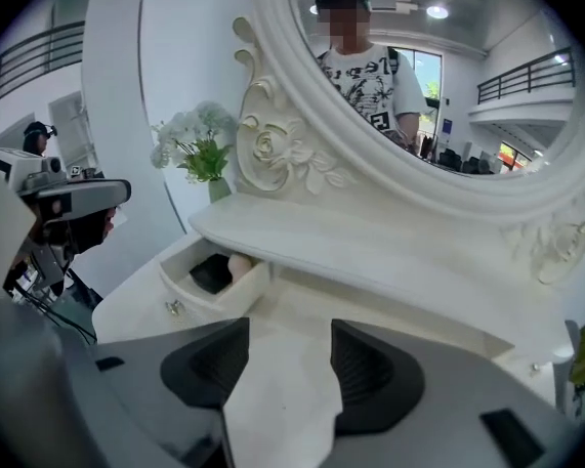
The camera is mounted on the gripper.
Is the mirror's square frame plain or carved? The frame is curved, not square; it has carvings.
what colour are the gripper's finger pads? The gripper's finger pads are black.
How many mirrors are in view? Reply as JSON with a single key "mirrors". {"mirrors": 1}
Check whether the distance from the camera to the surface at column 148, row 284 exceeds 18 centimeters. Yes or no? yes
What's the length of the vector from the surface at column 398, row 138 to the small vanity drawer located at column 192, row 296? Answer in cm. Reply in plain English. The vector from the surface at column 398, row 138 to the small vanity drawer located at column 192, row 296 has a length of 29.6 centimeters.
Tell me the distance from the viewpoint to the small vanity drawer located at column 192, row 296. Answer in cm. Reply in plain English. The camera sees the small vanity drawer located at column 192, row 296 at a depth of 13.8 centimeters.
